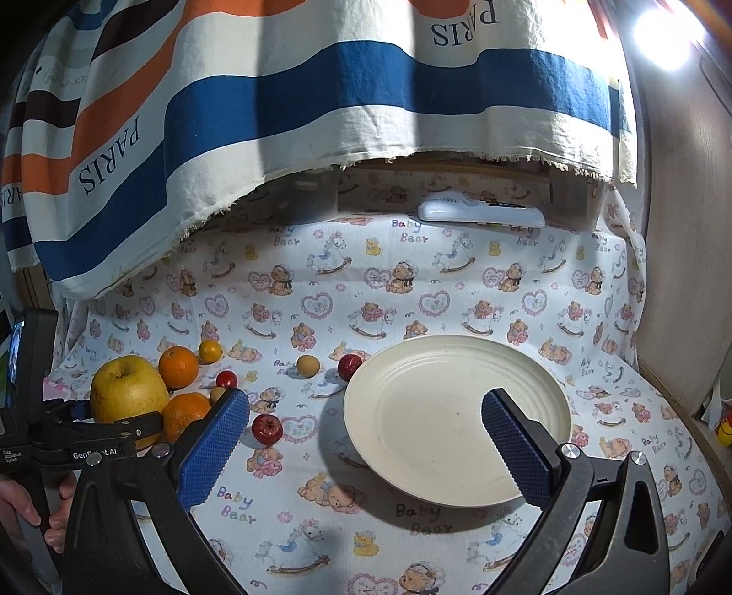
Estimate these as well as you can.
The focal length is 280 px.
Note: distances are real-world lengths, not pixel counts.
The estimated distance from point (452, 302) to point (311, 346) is 6.8 in.
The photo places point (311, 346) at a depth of 12.8 in.
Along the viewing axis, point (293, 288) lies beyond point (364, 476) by 5.0 in.
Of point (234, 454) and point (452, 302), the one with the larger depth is point (452, 302).
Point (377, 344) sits 12.8 in from the camera.
